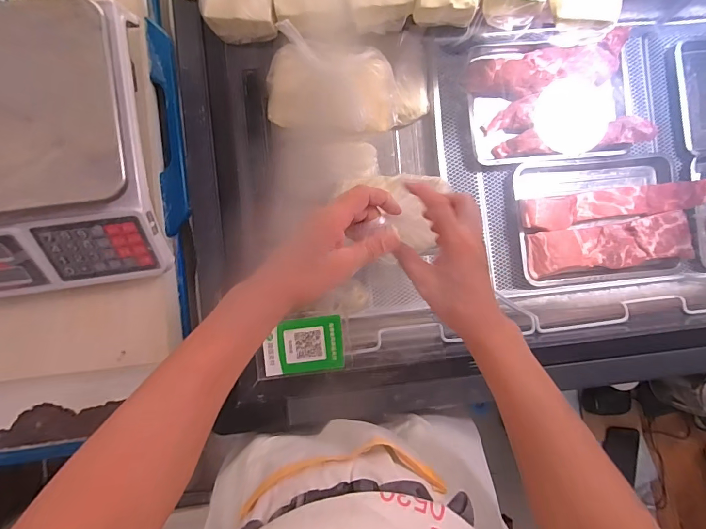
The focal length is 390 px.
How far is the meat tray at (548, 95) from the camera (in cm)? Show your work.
Opposite edges: (476, 159), (654, 125)
True size ≈ 42.1 cm
Apparent size = √((654 - 476)² + (159 - 125)²) = 181 px
Distance = focal length × true size / apparent size = 390 × 42.1 / 181 = 90.7 cm
